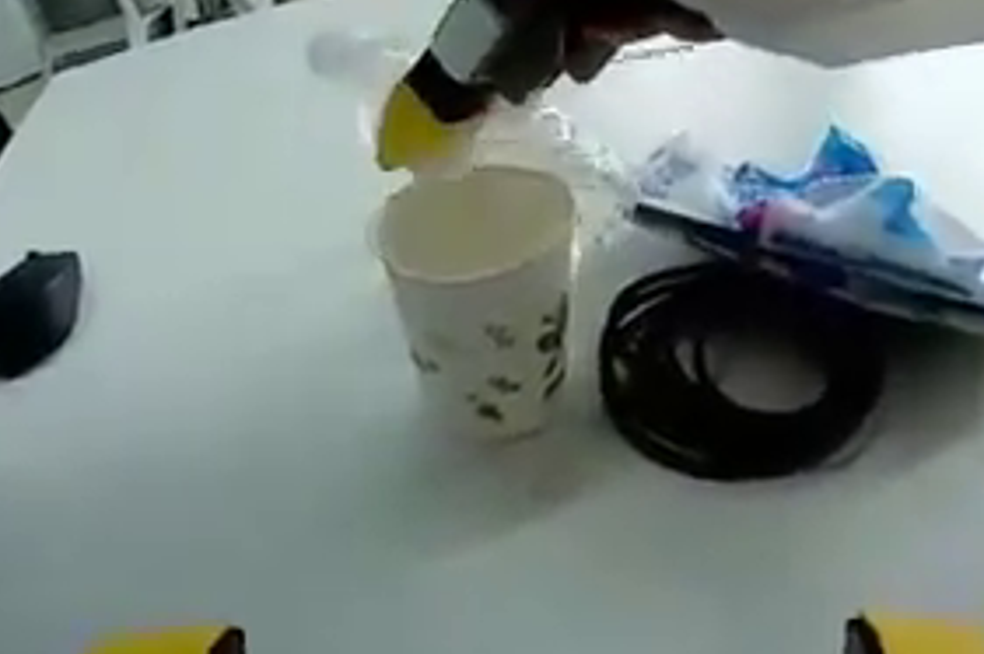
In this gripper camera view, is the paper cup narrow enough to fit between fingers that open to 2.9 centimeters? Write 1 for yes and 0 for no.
0

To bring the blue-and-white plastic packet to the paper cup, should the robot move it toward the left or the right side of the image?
left

